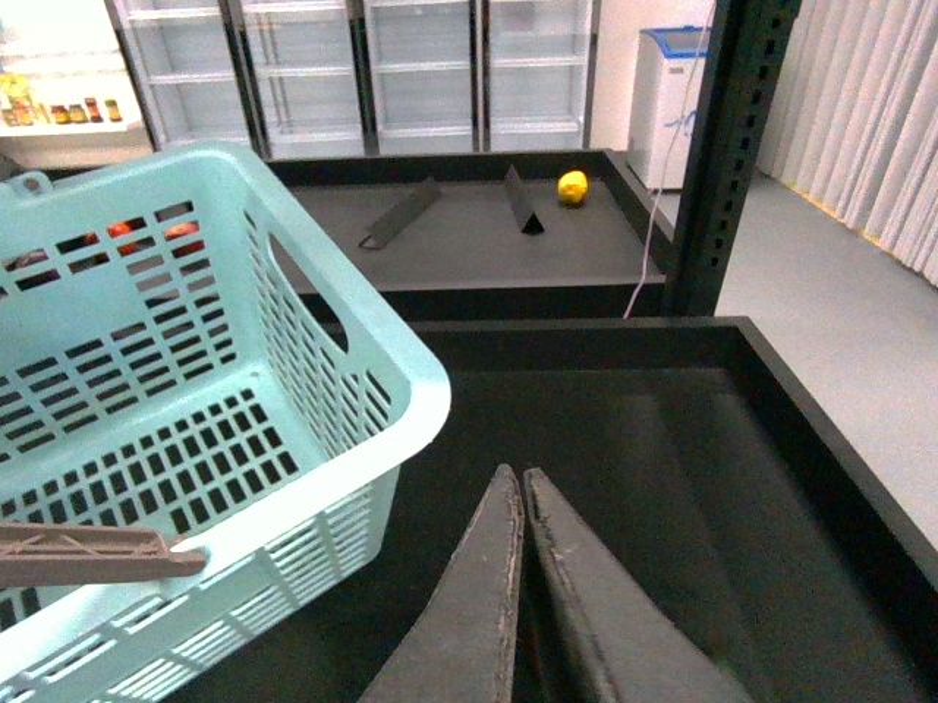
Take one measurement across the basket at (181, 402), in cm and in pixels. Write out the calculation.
Real size ≈ 31.6 cm
Opposite edges: (224, 145), (224, 655)
Apparent size = 655 - 145 = 510 px
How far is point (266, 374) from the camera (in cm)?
48.8
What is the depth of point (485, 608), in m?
0.066
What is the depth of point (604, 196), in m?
1.386
